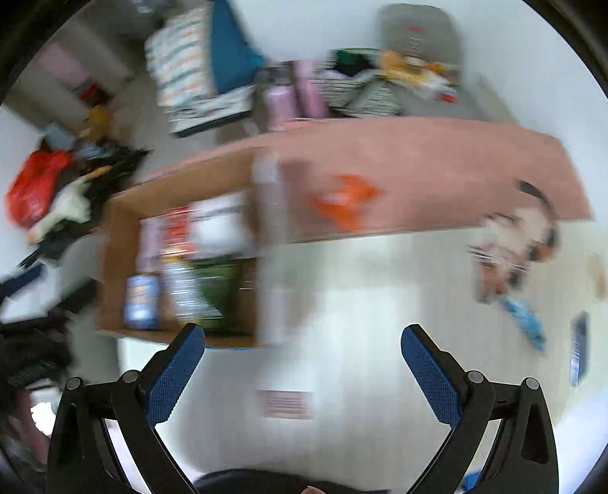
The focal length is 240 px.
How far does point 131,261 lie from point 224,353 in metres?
0.273

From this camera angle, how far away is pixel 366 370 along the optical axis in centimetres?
30.4

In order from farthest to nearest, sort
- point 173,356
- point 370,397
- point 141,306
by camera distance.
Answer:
point 141,306 → point 370,397 → point 173,356

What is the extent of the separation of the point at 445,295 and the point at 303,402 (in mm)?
273

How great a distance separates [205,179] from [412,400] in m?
0.487

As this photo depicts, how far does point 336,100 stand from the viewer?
2.775ft

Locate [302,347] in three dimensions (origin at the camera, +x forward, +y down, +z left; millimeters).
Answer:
(331, 150, 3)

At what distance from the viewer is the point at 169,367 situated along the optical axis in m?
0.070

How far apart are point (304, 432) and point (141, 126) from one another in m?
2.779

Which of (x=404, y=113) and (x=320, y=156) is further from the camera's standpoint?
(x=404, y=113)

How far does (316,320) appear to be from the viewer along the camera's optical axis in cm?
33.8

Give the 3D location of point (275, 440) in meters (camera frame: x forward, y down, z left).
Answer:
(0.293, 0.320, 0.047)

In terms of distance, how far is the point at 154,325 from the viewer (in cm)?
35.8

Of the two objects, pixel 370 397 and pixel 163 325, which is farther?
pixel 163 325

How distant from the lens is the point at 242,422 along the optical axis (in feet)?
1.020

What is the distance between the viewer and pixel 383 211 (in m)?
0.362

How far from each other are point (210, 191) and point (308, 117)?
2.461 ft

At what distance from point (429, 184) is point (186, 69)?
111.4cm

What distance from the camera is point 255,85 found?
0.904 metres

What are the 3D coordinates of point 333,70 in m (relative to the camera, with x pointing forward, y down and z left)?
(0.856, -0.810, -0.136)

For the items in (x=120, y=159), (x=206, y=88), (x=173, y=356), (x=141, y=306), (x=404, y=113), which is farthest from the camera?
(x=120, y=159)

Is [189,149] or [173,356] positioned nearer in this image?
[173,356]

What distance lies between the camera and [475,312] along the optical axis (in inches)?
11.47
